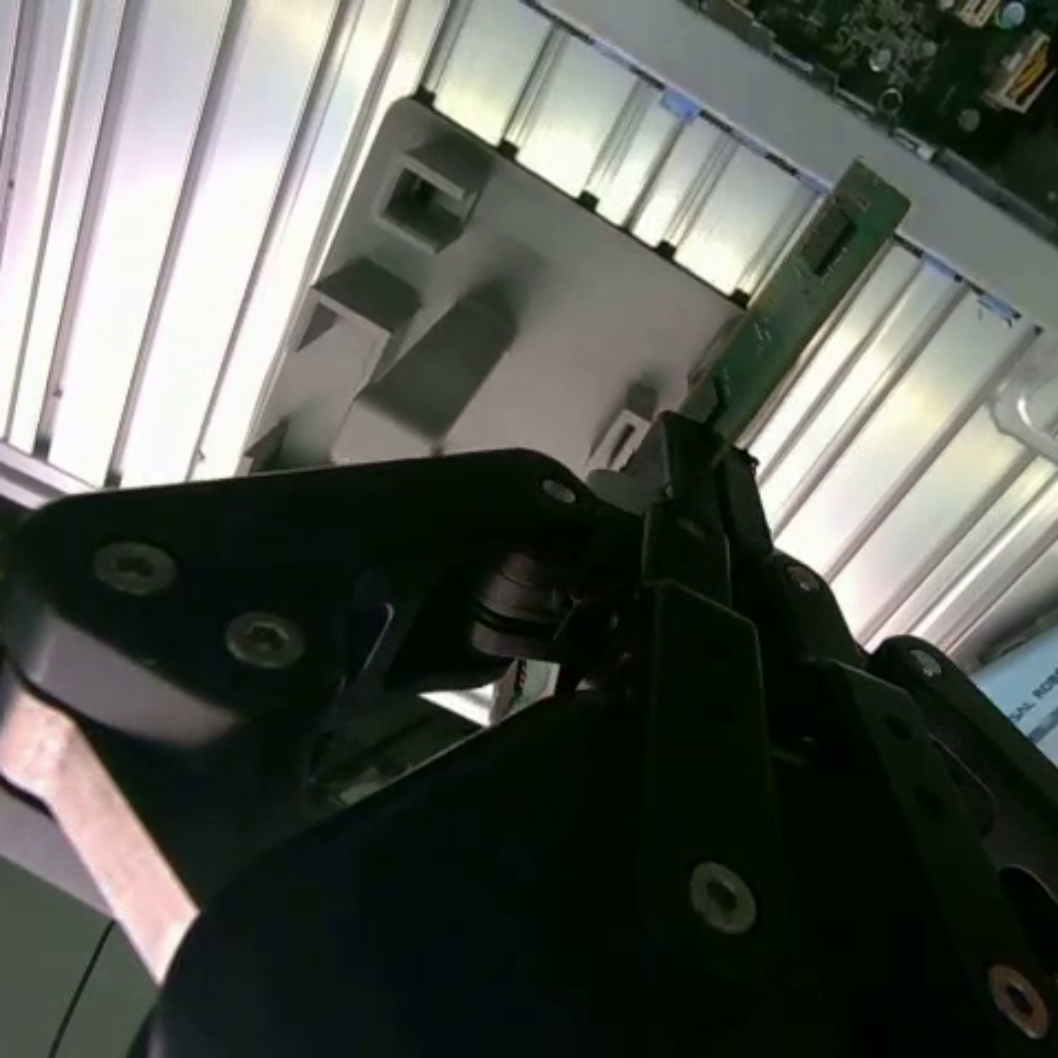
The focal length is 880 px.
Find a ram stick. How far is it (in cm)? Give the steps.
Location: (810, 287)
Opposite edges: (705, 422), (885, 183)
Apparent size = sqrt((885 - 705)**2 + (422 - 183)**2) = 299 px
Actual size ~ 5.5 cm
Depth = focal length * actual size / apparent size = 880 * 5.5 / 299 = 16.2 cm
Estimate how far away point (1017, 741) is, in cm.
11.0
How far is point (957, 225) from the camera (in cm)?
20.8
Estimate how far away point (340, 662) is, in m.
0.07
